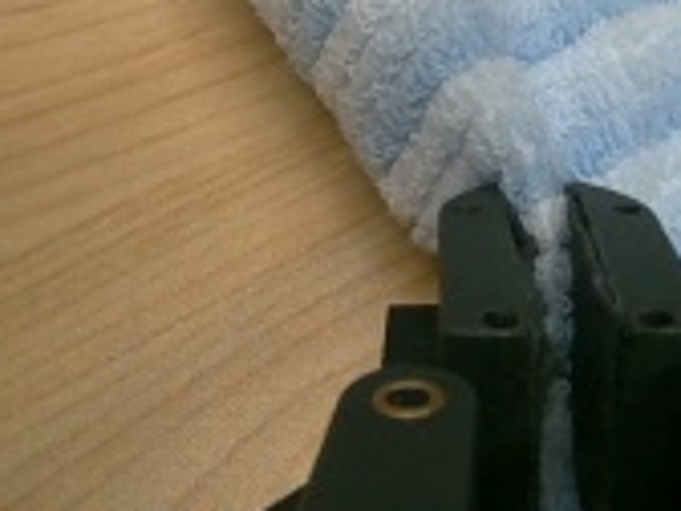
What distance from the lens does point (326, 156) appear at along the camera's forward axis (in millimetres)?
123

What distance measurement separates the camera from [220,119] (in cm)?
13.1

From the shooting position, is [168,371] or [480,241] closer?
[480,241]

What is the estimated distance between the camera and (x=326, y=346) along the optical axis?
114mm

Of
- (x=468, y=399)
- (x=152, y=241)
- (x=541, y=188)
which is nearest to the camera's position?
(x=468, y=399)

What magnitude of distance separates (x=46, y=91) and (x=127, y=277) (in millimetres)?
33

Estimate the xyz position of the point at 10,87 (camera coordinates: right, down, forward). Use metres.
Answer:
(-0.047, -0.024, 0.131)

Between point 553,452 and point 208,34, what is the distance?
85mm

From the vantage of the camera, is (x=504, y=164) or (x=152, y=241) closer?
(x=504, y=164)

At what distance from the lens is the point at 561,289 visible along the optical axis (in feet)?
0.306

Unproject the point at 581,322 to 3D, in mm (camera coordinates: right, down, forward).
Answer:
(24, 7, 87)

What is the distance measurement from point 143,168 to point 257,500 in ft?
0.161

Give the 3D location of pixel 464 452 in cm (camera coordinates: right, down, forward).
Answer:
(0.9, 1.4, 6.4)

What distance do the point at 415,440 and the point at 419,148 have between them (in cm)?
4.4

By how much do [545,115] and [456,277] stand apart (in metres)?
0.029

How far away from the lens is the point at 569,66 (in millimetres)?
107

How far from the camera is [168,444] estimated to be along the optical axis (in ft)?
0.353

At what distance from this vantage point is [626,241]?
86mm

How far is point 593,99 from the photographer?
0.105 metres

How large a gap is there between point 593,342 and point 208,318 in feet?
0.172

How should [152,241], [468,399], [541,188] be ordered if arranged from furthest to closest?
[152,241] > [541,188] > [468,399]

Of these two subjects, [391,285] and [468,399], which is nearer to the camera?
[468,399]

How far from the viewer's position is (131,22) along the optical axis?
0.456 ft
